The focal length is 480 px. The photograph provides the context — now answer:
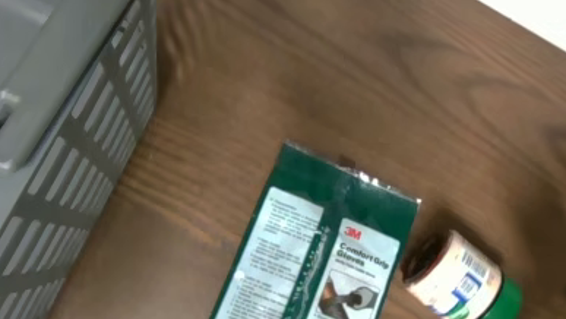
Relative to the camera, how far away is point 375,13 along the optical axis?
0.487 m

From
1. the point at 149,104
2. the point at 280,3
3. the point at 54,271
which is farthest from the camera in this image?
the point at 280,3

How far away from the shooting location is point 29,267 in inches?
10.06

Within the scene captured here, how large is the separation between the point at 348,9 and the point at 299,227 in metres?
0.227

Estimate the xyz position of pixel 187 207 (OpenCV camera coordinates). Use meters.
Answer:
(-0.080, 0.042, 0.422)

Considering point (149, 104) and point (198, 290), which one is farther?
point (198, 290)

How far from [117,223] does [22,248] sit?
0.184 meters

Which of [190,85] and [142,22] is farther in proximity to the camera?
[190,85]

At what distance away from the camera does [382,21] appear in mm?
486

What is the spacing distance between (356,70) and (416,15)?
0.095 meters

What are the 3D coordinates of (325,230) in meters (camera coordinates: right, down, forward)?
(0.038, 0.063, 0.420)

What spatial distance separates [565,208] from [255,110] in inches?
13.24

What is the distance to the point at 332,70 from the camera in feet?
1.531

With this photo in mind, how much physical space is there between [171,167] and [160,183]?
1.7 centimetres

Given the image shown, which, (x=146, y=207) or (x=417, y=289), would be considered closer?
(x=417, y=289)

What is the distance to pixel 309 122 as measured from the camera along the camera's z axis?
452mm

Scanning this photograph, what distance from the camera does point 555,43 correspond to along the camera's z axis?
50.7 cm

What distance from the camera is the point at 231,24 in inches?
18.29

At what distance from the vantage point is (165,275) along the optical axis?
407mm

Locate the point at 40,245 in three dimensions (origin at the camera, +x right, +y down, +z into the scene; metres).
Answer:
(-0.121, 0.044, 0.254)

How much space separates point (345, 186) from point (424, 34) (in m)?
0.187

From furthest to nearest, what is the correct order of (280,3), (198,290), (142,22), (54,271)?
(280,3)
(198,290)
(54,271)
(142,22)

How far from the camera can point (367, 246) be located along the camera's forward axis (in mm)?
421
